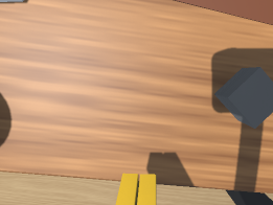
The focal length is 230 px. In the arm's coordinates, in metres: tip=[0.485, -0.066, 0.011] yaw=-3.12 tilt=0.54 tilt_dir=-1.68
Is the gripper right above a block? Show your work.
Block: pixel (250, 96)
Spot straight below the gripper: (140, 158)
Gap right in the image ≈ 0.064 m
Gap up in the image ≈ 0.048 m
Image right, in the arm's axes = (cos(yaw), sin(yaw)) = (cos(-3.12), sin(-3.12)) = (-1.000, -0.022)
Image up, in the arm's axes = (-sin(yaw), cos(yaw)) = (0.022, -1.000)
Move = gap right × image right + gap up × image up = 0.064 × (-1.000, -0.022) + 0.048 × (0.022, -1.000) = (-0.063, -0.049) m
Target = tip + move = (0.485, -0.066) + (-0.063, -0.049) = (0.422, -0.115) m
Distance to move = √((-0.063)² + (-0.049)²) = 0.080 m
Lined up (within 0.02 m)? 0.080 ≥ 0.02, so no
